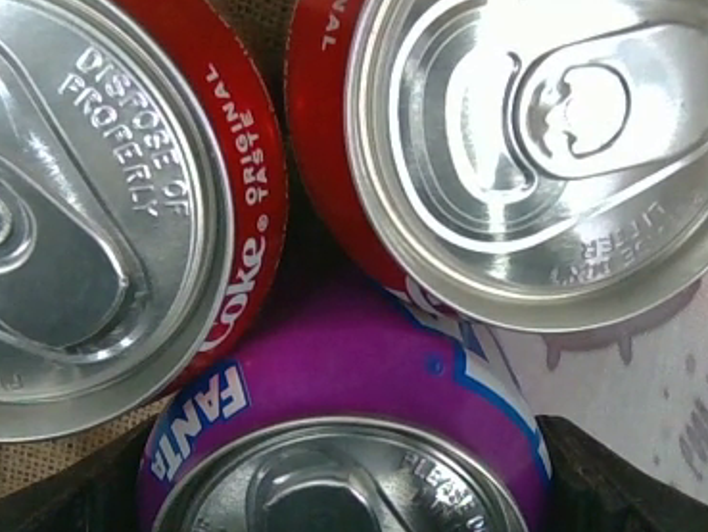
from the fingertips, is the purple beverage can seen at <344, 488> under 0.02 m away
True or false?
False.
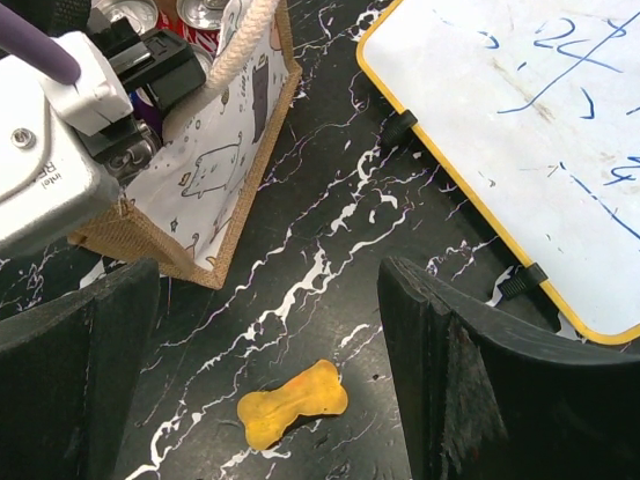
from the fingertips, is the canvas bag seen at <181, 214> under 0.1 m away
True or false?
False.
